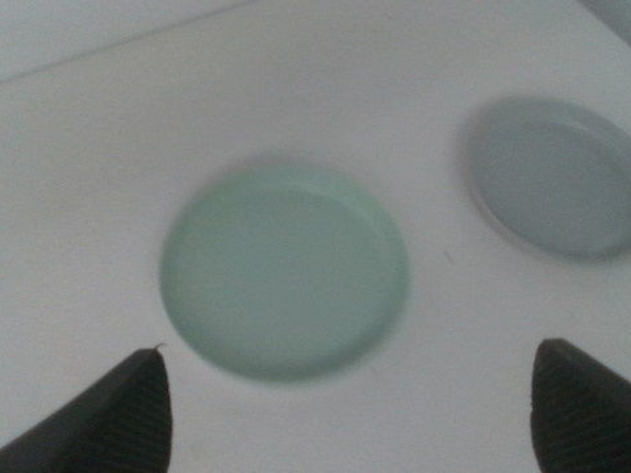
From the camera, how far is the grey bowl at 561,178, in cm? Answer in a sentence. The distance between the lens and the grey bowl at 561,178 is 57.3 cm.
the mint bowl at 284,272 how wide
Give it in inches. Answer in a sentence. The real-world width of the mint bowl at 284,272 is close to 7.8 in.
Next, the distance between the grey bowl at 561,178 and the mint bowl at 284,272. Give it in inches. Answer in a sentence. The segment joining the grey bowl at 561,178 and the mint bowl at 284,272 has a length of 11.3 in.
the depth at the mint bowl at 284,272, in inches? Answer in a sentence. The camera sees the mint bowl at 284,272 at a depth of 18.9 in.
